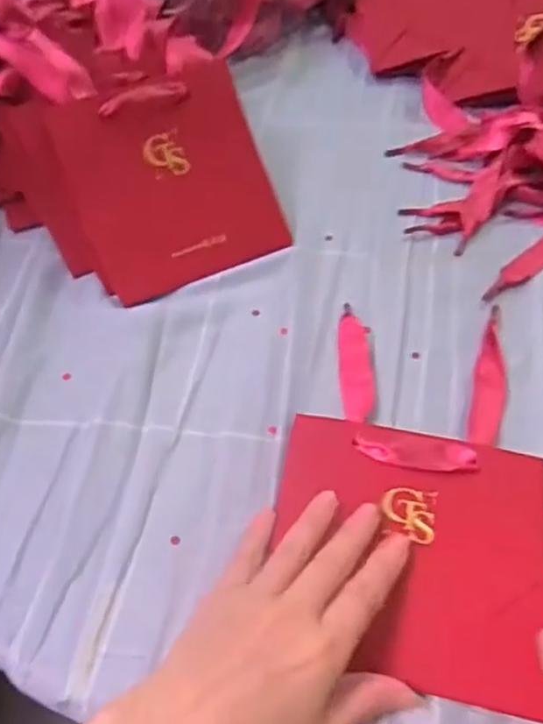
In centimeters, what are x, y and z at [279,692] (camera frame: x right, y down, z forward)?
(0.3, 13.3, 26.1)

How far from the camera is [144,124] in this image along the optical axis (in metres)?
0.467

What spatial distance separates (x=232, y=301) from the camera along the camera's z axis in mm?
464

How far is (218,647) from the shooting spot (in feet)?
0.903

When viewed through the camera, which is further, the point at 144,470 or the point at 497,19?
the point at 497,19

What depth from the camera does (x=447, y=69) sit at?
633 mm

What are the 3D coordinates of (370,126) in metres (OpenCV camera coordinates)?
(0.081, -0.200, 0.614)

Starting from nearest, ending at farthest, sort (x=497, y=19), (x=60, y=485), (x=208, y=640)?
1. (x=208, y=640)
2. (x=60, y=485)
3. (x=497, y=19)

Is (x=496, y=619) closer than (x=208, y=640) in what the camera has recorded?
No

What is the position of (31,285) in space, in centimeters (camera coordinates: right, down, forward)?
(-17.1, -5.4, 46.2)

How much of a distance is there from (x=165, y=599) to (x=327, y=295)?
23.7 centimetres

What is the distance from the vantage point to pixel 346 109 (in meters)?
0.627

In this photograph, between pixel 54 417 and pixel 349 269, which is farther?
pixel 349 269

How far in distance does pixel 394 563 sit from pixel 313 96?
0.452 m

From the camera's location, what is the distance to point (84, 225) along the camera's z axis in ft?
1.507

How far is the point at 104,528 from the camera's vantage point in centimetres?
35.1

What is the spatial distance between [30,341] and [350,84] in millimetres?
396

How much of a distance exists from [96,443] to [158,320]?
4.03 inches

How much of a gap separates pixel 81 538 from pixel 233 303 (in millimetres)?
194

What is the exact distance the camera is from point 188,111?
480 mm

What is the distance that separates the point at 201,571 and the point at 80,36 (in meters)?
0.402

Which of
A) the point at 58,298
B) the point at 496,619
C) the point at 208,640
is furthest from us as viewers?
the point at 58,298

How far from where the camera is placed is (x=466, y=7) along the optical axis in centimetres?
66.4
